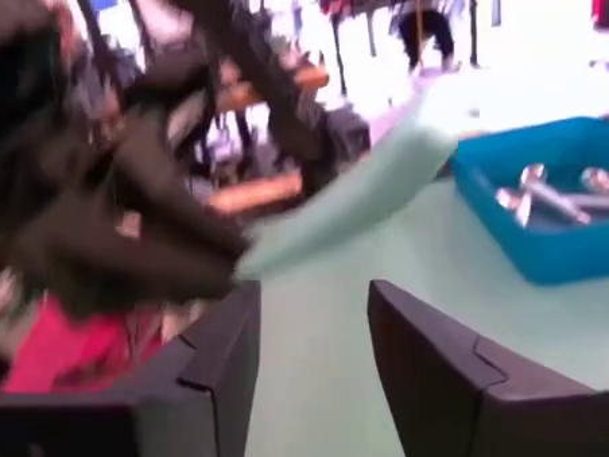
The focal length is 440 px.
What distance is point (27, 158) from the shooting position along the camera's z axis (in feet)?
0.52

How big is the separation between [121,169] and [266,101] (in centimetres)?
35.7

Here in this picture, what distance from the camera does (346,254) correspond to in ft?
1.75

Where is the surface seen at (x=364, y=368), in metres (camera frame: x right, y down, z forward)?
(0.051, 0.120, 0.378)

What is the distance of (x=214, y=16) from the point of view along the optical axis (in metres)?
0.40

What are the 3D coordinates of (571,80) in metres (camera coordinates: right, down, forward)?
(1.931, -1.072, 3.253)

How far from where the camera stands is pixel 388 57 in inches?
156.47

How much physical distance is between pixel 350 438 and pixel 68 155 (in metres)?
0.27

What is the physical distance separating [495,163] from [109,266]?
56.7 cm

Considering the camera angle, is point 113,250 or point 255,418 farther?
point 255,418

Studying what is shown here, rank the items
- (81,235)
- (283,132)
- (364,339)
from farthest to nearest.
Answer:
1. (283,132)
2. (364,339)
3. (81,235)

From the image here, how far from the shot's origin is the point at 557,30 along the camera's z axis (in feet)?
13.19

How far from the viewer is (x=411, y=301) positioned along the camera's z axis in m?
0.09

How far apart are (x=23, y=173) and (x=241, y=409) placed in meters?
0.13

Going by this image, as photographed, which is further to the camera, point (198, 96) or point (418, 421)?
point (198, 96)

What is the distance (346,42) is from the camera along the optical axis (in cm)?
385.0

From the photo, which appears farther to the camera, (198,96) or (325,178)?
(325,178)

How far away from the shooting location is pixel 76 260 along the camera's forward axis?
0.486 feet

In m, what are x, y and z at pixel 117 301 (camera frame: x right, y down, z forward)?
(-0.074, 0.029, 0.170)

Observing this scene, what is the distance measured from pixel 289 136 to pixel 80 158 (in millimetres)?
400

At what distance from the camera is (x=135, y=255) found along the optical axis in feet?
0.49

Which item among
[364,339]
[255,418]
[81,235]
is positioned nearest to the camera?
[81,235]

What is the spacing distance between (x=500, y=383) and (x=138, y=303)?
0.14 metres
